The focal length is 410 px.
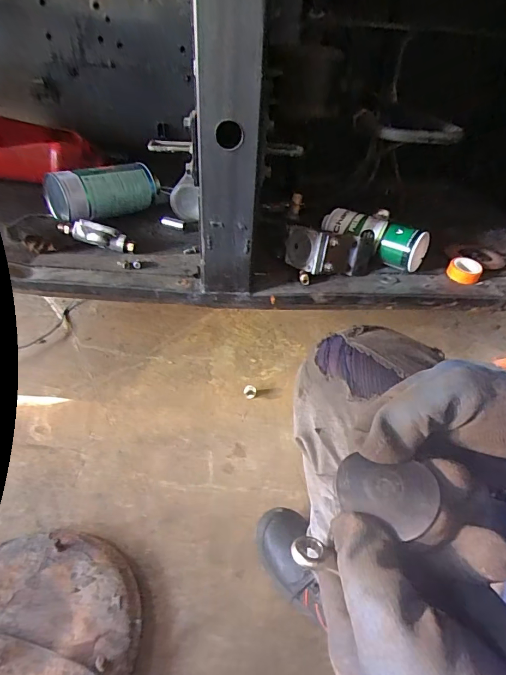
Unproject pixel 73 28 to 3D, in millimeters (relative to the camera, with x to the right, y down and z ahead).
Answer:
(-410, -708, 930)

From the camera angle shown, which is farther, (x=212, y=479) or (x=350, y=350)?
(x=212, y=479)

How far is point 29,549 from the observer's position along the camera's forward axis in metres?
0.622

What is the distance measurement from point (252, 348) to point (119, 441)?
0.427 metres

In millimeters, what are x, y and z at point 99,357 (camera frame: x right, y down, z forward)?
(-385, 51, 1018)

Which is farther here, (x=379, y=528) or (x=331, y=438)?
(x=331, y=438)

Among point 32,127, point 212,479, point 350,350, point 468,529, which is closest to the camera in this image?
point 468,529

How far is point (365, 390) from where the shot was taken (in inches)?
14.42

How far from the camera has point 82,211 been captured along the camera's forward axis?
0.703 m

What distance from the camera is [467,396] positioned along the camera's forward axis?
21.0 centimetres

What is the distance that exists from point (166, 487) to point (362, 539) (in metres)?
0.629

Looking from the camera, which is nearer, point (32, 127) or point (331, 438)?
point (331, 438)

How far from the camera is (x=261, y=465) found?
2.640ft

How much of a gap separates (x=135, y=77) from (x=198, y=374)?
770 millimetres

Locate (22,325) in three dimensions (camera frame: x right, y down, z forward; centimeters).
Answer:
(-60.5, -3.1, 106.6)

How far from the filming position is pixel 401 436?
21.4cm

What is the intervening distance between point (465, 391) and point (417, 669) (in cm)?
12.4

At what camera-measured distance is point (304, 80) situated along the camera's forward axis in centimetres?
75.1

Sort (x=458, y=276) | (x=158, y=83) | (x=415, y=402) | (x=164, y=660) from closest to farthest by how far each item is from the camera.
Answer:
(x=415, y=402) < (x=164, y=660) < (x=458, y=276) < (x=158, y=83)

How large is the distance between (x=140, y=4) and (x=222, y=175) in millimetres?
717

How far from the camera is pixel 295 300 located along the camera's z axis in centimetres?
60.6

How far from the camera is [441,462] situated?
0.687 feet

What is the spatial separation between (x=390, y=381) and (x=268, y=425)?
0.559 m
